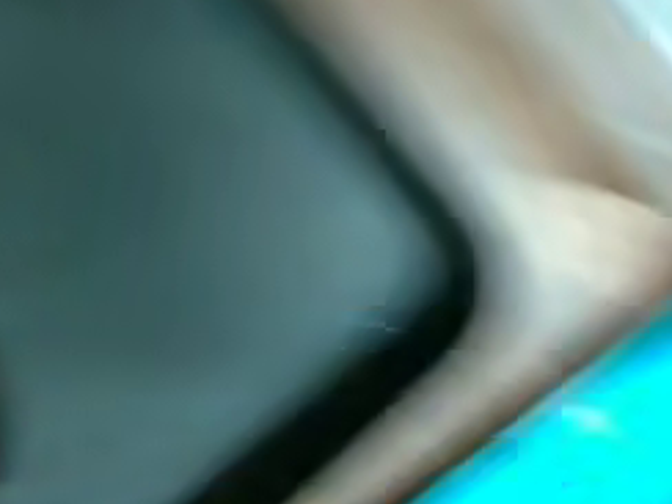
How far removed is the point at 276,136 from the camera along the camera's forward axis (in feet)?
0.838

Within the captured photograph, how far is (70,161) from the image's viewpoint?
0.246 metres

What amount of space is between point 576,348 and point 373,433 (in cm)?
7.0

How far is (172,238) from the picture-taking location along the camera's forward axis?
0.835ft

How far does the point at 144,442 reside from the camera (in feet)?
0.862

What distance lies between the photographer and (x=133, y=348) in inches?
10.14

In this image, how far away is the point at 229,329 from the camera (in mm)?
262

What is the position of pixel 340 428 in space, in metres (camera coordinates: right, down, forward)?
(0.001, 0.054, 0.273)

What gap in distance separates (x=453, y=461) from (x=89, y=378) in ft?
0.379

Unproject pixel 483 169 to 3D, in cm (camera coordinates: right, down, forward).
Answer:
(4.3, -2.4, 26.9)

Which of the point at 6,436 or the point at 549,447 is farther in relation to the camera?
the point at 549,447

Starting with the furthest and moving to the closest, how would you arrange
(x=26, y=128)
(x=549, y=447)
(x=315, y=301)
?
1. (x=549, y=447)
2. (x=315, y=301)
3. (x=26, y=128)

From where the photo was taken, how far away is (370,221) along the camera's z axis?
0.264 metres

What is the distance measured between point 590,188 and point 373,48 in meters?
0.080

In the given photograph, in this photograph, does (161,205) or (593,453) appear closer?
(161,205)

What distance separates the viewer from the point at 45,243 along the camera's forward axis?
0.815ft

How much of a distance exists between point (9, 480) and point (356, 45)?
0.161 meters

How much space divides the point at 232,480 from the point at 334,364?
0.155 ft

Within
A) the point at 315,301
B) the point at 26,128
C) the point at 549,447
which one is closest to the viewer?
the point at 26,128

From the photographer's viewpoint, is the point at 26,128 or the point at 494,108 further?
the point at 494,108

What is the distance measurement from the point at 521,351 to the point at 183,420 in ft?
0.349

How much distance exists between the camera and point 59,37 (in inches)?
9.46

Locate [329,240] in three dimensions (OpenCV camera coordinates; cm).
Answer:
(-0.2, -0.3, 26.3)
